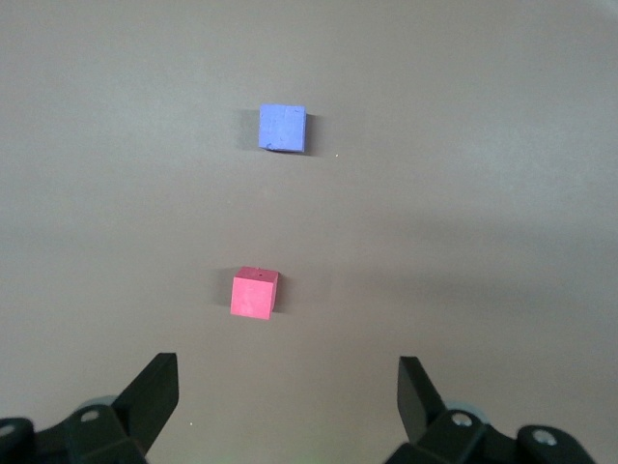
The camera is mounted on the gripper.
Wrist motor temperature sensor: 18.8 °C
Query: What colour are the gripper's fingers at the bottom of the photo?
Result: Black
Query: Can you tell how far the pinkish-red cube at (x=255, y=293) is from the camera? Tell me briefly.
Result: Maybe 21.8 inches.
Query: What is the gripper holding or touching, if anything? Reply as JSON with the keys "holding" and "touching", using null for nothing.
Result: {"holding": null, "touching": null}
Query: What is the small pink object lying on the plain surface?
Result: A cube-shaped block
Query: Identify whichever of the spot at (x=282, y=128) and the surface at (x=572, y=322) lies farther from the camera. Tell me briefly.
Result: The surface at (x=572, y=322), by depth.
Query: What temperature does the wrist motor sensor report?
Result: The wrist motor sensor reports 18.8 °C.
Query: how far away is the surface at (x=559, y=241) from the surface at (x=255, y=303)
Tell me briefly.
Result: Somewhere around 19.1 inches.
